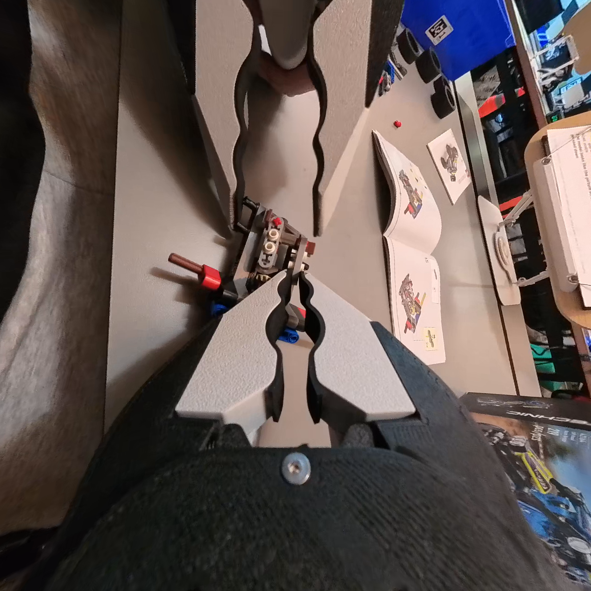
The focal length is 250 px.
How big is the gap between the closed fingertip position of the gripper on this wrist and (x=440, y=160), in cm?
40.1

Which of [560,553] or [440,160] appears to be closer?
[560,553]

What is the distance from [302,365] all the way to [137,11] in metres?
0.23

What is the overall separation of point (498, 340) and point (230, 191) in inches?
19.84

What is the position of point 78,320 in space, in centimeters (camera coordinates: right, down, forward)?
(-13.6, 1.6, 15.5)

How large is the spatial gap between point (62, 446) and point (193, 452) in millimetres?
155

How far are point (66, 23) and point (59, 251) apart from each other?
17.1 cm

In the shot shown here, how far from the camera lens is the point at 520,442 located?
0.652ft

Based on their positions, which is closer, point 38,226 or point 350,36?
point 350,36

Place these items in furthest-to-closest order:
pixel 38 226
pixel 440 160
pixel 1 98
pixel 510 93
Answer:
1. pixel 510 93
2. pixel 440 160
3. pixel 38 226
4. pixel 1 98

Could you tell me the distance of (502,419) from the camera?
0.23 metres

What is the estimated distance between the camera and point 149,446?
0.06 m

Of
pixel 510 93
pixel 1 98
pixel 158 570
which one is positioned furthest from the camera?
pixel 510 93

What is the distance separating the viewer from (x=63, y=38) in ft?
0.57

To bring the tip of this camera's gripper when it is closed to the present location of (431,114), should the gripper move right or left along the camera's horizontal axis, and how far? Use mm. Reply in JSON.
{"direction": "right", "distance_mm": 229}

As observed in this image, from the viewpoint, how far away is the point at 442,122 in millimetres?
449

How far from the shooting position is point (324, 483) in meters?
0.05

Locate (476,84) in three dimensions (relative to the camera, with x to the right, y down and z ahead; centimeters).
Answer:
(152.3, -178.0, 209.2)

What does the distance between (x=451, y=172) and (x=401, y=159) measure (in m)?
0.18

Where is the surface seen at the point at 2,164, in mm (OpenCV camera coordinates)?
(-128, -57, 108)

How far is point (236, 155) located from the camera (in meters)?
0.13

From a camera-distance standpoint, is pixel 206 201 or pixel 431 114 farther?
pixel 431 114

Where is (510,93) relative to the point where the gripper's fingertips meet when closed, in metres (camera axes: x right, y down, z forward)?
(1.317, -1.227, 1.368)

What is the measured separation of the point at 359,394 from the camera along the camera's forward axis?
2.68 inches

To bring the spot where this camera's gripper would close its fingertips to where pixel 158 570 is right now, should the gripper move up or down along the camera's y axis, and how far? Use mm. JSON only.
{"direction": "down", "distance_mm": 57}

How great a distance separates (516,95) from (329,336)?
2.29 m

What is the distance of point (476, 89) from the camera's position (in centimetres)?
212.5
